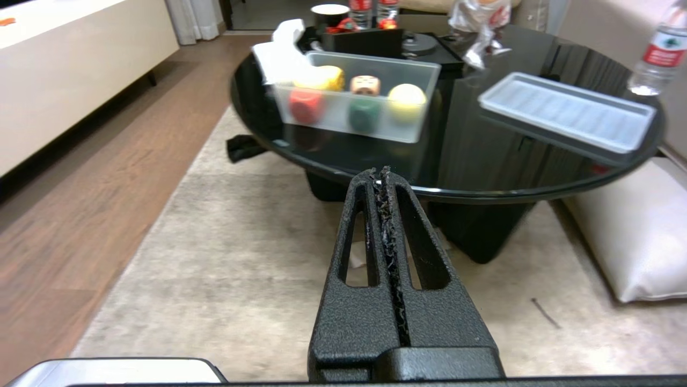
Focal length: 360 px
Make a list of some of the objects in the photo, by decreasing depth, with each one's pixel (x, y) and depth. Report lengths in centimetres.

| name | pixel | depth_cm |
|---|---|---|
| white cabinet | [60, 61] | 121.4 |
| white cushion | [634, 226] | 83.9 |
| white tissue | [279, 60] | 76.6 |
| plastic water bottle | [661, 62] | 67.2 |
| yellow ball | [330, 78] | 65.5 |
| wooden block | [359, 85] | 63.8 |
| white plastic tray | [614, 124] | 62.5 |
| red ball | [306, 106] | 59.2 |
| clear plastic bin | [335, 106] | 57.3 |
| green ball | [364, 114] | 56.4 |
| yellow ball | [407, 102] | 52.8 |

